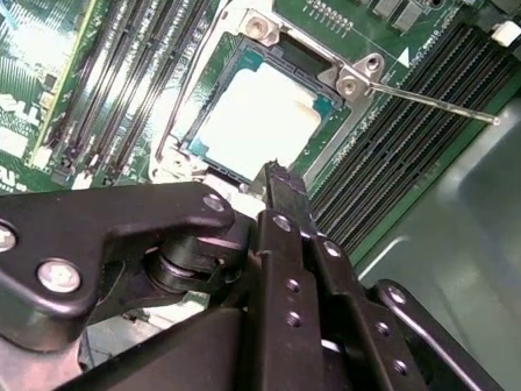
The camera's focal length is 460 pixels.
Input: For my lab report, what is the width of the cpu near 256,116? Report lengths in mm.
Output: 43 millimeters.
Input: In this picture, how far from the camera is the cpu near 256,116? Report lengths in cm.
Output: 19.7 centimeters.
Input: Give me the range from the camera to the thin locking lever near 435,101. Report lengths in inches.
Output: 7.8 inches.
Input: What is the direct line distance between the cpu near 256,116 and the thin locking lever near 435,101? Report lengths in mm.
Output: 78 millimeters.
